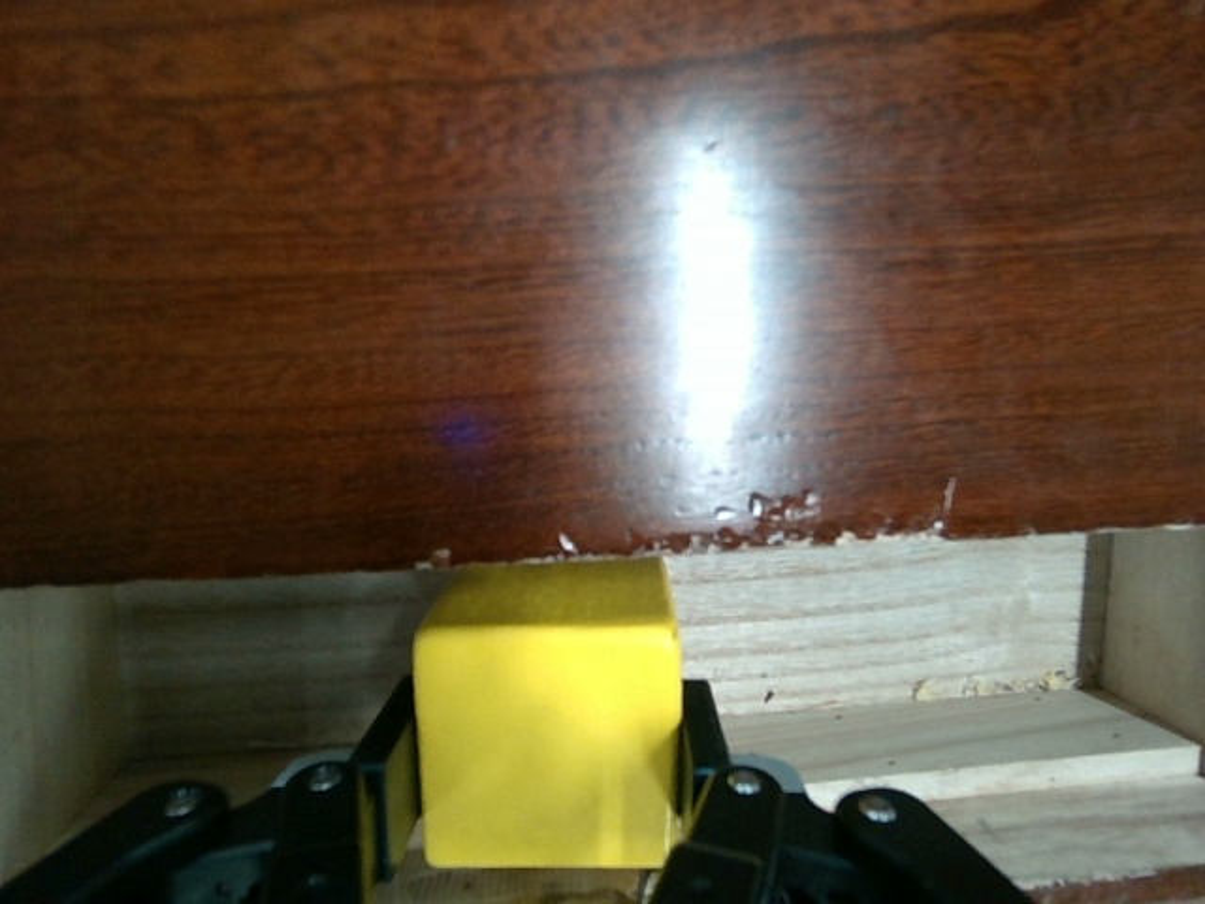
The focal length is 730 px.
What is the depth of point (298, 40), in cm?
11.0
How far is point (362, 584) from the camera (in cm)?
20.2
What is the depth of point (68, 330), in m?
0.11
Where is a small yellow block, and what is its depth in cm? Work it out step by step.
Location: (546, 663)
Endpoints: (417, 713), (680, 713)
Apparent span = 680 - 417 = 263 px
Physical span ≈ 4.9 cm
Depth = focal length · physical span / apparent span = 730 · 4.9 / 263 = 13.6 cm
